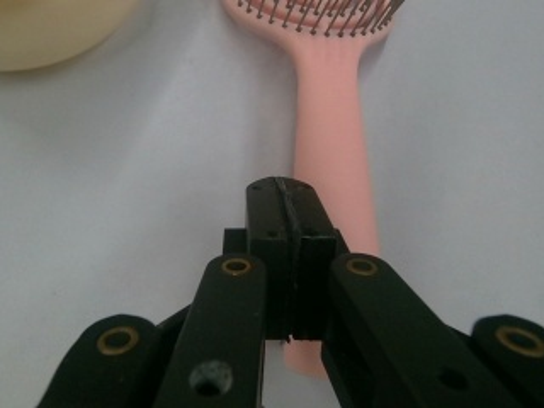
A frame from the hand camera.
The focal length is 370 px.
Point <272, 354> has a depth from the camera of 12 cm.
In this image, the depth of point <354, 298> is roughly 7 cm.
The real-world distance between point <453, 116> and point <396, 22> is approximately 5 cm.
